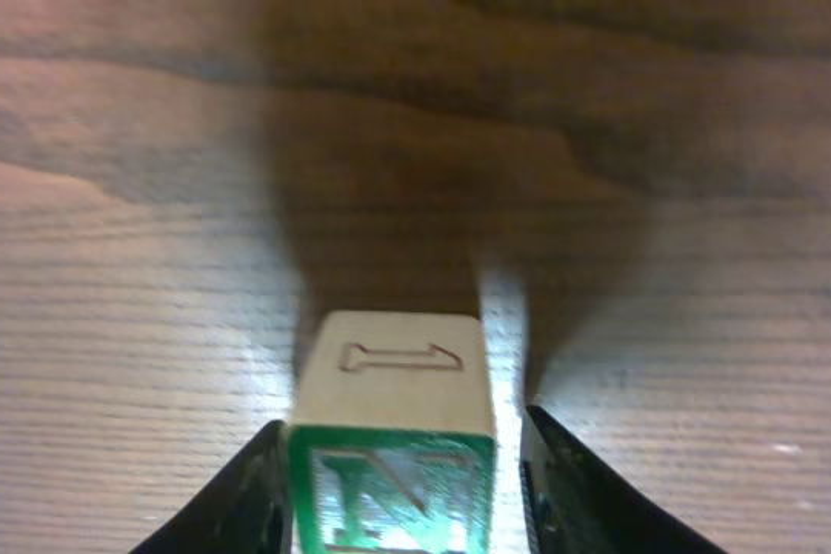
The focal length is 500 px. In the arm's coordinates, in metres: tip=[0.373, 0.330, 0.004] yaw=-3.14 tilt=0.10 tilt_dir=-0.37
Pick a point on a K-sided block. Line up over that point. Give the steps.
K-sided block: at (393, 420)
Spot straight below the gripper: (392, 457)
Error right in the picture ≈ 0.002 m
Error up in the picture ≈ 0.021 m
Picture right, in the arm's axes = (cos(yaw), sin(yaw)) = (cos(-3.14), sin(-3.14)) = (-1.000, -0.002)
Picture up, in the arm's axes = (-sin(yaw), cos(yaw)) = (0.002, -1.000)
Move = error right × picture right + error up × picture up = 0.002 × (-1.000, -0.002) + 0.021 × (0.002, -1.000) = (-0.002, -0.021) m
New position = tip + move = (0.373, 0.330) + (-0.002, -0.021) = (0.371, 0.309) m
Distance to move = √((-0.002)² + (-0.021)²) = 0.021 m
Already lined up (within 0.02 m)? 0.021 ≥ 0.02, so no
